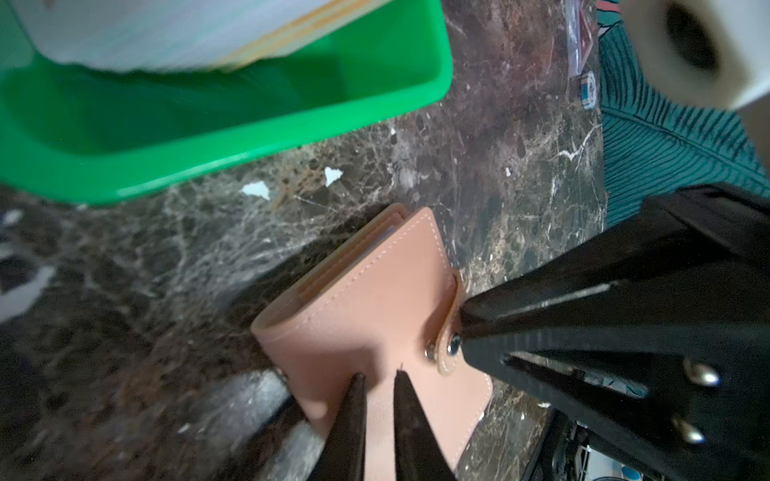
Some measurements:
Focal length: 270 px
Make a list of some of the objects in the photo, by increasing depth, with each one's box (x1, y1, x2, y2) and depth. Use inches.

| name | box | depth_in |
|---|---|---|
| pink leather wallet | [251, 204, 492, 481] | 3.9 |
| teal leaf-patterned fabric | [599, 22, 770, 226] | 16.3 |

